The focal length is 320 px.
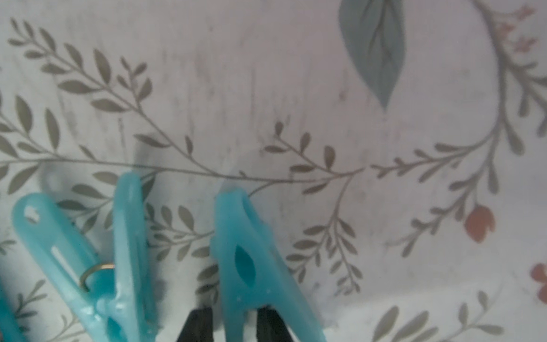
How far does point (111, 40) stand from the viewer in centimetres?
6.9

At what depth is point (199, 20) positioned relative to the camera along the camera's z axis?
0.070 meters

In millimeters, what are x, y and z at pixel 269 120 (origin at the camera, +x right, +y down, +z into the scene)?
(-2, -12, 80)

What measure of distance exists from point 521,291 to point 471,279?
16 mm

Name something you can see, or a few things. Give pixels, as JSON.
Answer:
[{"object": "teal clothespin", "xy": [250, 260]}]

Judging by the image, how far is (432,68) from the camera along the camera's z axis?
0.080m

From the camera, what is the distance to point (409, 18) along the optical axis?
7.5 cm

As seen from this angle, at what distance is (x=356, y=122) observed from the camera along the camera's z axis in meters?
0.082

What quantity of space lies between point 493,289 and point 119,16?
126 mm

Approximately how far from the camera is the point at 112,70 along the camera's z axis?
71mm

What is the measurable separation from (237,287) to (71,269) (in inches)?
1.76

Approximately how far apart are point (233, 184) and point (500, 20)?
7.2 centimetres

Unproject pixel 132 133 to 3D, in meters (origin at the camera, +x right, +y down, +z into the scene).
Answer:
(-0.037, -0.009, 0.077)

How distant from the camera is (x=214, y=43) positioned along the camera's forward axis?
7.2 cm

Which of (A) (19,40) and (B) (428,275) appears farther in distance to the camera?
(B) (428,275)

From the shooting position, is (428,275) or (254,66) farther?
(428,275)

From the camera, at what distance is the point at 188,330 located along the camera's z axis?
0.083 metres
